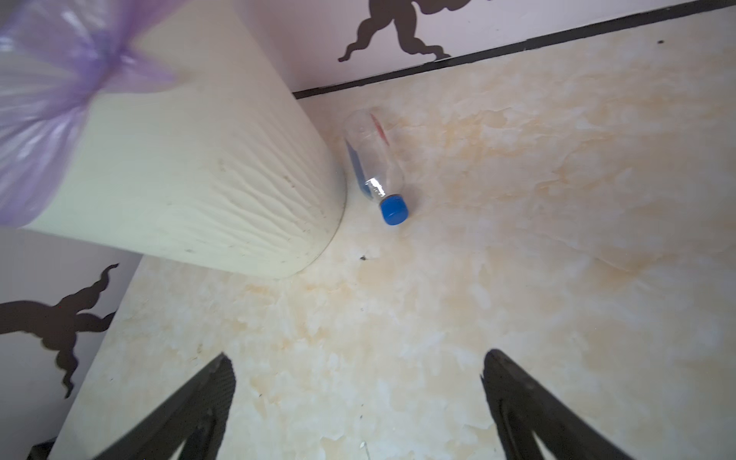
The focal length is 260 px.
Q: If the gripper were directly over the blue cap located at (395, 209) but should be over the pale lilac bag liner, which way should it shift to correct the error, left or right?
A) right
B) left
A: B) left
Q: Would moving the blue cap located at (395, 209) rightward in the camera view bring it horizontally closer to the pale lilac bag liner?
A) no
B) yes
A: A) no
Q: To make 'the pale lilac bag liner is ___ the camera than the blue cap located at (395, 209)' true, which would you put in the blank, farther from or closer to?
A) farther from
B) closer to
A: B) closer to
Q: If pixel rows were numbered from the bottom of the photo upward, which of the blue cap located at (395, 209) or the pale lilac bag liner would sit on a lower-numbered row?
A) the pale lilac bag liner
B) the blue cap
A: B) the blue cap
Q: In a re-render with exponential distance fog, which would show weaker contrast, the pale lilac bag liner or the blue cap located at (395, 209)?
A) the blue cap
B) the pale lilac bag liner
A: A) the blue cap
